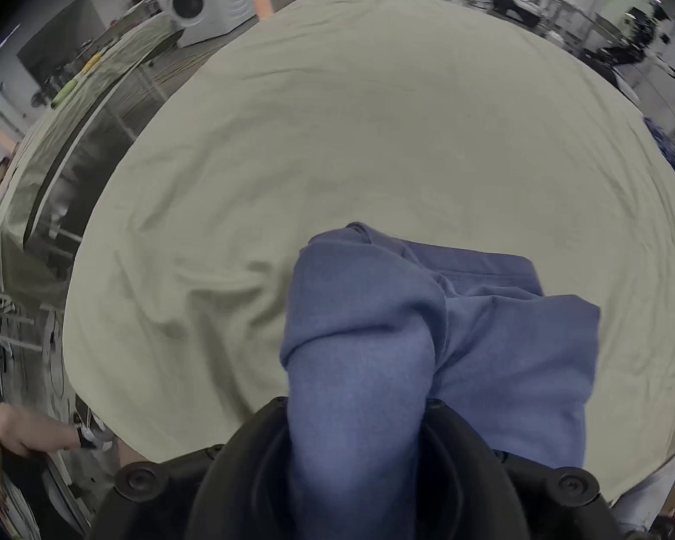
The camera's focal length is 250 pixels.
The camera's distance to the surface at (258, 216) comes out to 18.9 centimeters.
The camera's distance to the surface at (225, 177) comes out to 19.6 centimeters.
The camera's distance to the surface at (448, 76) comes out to 23.1 centimeters.
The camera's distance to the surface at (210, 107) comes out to 24.2 centimeters.
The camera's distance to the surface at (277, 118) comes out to 21.6 centimeters.
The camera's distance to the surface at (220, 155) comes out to 20.7 centimeters.
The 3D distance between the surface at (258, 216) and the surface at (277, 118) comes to 11.3 centimeters.
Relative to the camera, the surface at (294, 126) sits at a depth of 20.9 centimeters.
